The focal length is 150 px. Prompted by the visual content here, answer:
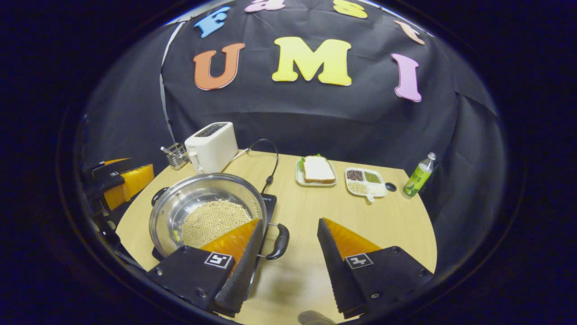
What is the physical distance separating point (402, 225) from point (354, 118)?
0.554 metres

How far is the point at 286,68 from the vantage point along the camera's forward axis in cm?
52.0

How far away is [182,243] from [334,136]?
2.459 ft

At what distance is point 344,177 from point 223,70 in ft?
2.618

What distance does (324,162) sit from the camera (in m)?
0.552

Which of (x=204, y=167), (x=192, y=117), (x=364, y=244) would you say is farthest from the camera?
(x=192, y=117)

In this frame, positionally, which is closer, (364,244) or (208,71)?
(364,244)

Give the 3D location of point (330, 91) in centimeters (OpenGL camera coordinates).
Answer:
(18.5, 38.6, -56.0)

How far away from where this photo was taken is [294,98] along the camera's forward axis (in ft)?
1.970

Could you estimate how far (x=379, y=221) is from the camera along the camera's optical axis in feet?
1.165

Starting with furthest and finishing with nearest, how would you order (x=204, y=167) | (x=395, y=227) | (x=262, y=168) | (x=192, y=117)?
1. (x=192, y=117)
2. (x=262, y=168)
3. (x=204, y=167)
4. (x=395, y=227)

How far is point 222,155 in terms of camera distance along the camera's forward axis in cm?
52.9

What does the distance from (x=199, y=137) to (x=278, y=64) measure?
0.499m

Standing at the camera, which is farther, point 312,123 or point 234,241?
point 312,123

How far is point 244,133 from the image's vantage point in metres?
0.726

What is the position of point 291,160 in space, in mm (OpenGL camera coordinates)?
(9, 29, -631)

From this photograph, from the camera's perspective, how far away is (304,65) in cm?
50.5

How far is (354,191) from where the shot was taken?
0.456 m

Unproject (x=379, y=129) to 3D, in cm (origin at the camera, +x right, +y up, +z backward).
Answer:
(45.3, 21.0, -61.4)

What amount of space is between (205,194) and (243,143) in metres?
0.503

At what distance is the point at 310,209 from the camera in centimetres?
41.3

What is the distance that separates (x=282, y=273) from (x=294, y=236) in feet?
0.386

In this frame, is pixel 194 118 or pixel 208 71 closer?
pixel 208 71
